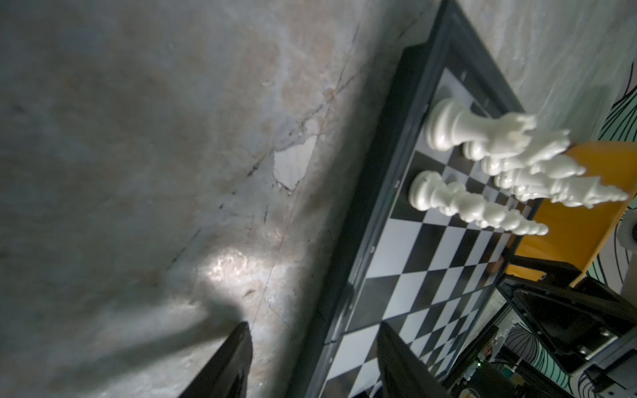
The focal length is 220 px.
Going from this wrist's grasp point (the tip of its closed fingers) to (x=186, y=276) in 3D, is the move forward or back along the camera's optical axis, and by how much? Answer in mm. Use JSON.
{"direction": "back", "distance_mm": 17}

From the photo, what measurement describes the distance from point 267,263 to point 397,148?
0.069 meters

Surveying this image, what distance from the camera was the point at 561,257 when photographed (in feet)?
0.922

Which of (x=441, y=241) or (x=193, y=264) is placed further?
(x=441, y=241)

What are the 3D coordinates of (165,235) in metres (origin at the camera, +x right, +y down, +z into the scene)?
(-0.046, 0.009, 0.069)

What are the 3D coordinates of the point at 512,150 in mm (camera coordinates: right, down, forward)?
(75, -19, 84)

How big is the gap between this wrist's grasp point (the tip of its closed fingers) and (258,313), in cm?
2.5

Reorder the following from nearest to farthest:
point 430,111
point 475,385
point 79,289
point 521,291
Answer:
point 79,289
point 430,111
point 521,291
point 475,385

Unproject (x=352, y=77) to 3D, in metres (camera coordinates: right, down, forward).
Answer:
(0.015, -0.045, 0.085)

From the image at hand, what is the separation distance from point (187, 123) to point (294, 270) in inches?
2.72

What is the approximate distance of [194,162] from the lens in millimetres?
67

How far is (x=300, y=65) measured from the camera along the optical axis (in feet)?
0.240

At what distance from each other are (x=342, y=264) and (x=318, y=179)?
0.042m

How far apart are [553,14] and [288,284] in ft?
0.775

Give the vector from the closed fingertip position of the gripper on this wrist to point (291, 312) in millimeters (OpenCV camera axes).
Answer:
(-10, -1, 17)

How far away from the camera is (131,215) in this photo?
0.063 meters

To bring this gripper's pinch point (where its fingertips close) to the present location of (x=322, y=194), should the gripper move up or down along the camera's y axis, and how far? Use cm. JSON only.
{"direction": "up", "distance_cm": 5.5}

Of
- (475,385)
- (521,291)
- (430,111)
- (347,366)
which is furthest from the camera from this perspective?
(475,385)

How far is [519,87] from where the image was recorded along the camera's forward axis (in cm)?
16.1

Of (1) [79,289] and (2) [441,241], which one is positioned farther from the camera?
(2) [441,241]

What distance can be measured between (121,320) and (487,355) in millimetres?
606

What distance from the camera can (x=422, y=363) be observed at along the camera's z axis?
0.070 meters

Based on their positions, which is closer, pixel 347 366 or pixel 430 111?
pixel 430 111

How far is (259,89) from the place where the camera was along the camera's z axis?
6.9 centimetres

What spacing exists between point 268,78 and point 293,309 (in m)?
0.095

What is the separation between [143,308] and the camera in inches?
2.87

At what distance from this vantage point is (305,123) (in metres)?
0.081
